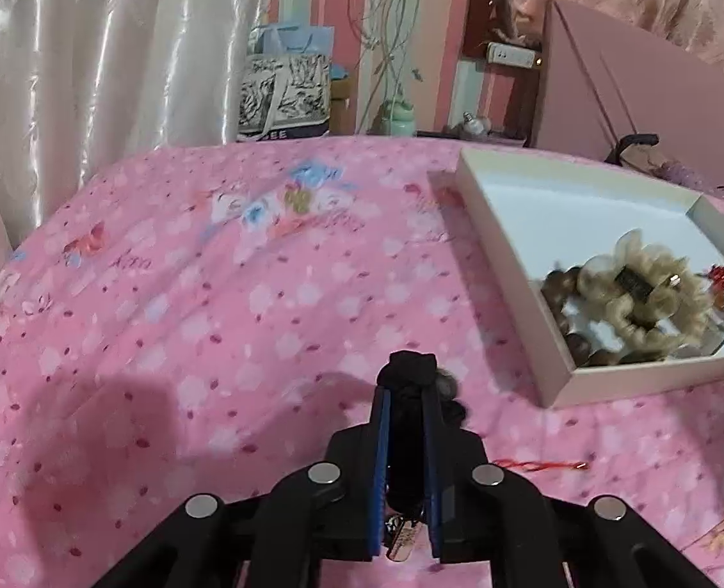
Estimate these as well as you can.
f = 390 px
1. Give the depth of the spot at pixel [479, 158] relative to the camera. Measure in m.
0.325
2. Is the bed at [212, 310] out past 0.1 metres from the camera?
Yep
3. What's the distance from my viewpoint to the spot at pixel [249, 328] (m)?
0.202
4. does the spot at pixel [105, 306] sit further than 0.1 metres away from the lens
Yep
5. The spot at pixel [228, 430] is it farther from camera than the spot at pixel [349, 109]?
Nope
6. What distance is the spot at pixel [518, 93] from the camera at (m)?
1.058
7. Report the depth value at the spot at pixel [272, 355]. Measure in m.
0.194
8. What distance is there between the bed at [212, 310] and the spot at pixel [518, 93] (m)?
1.207
